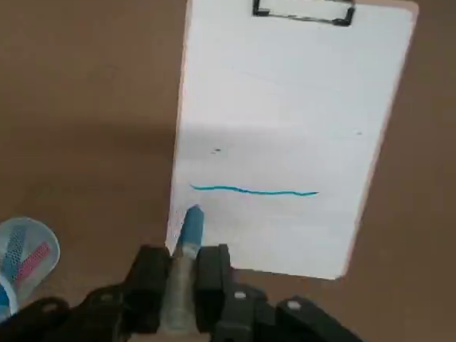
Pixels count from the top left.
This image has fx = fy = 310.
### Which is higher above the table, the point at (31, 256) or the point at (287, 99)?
the point at (31, 256)

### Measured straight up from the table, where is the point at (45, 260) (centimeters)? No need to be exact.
2 centimetres

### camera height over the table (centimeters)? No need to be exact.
33 centimetres

